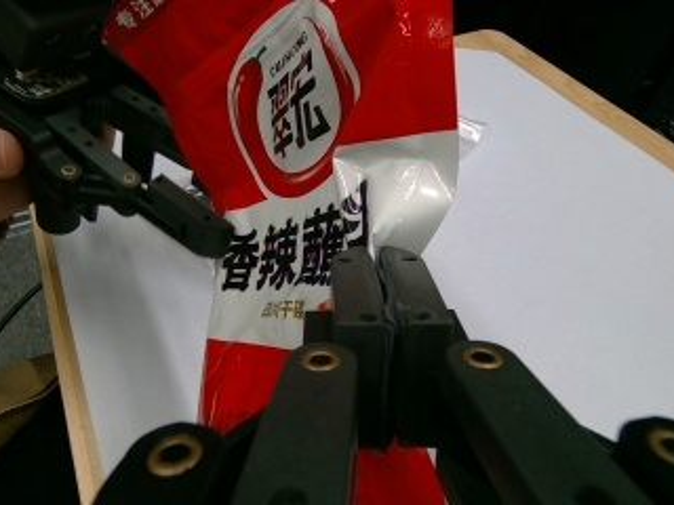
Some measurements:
the bag at x=310, y=104 depth estimate ... 16.2 cm
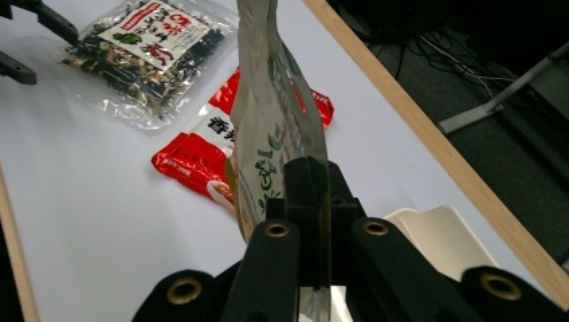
the pouch at x=279, y=126 depth estimate ... 11.7 cm
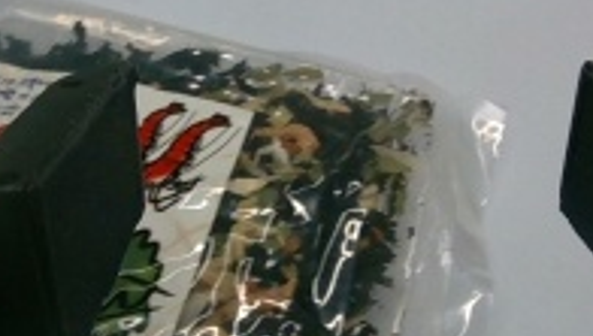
the bag at x=307, y=273 depth estimate ... 18.4 cm
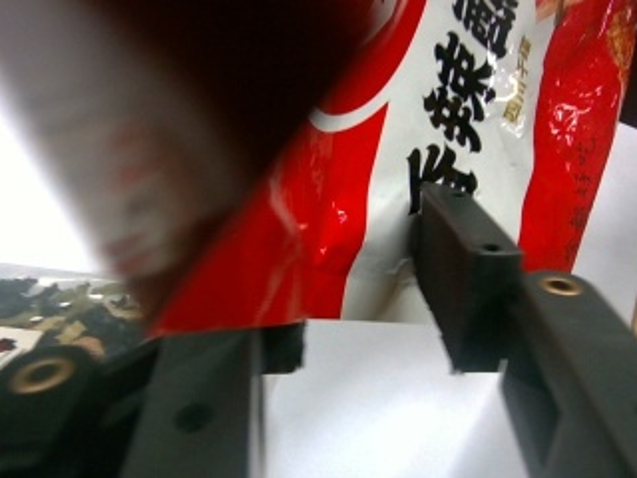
pixel x=28, y=275 depth estimate ... 18.9 cm
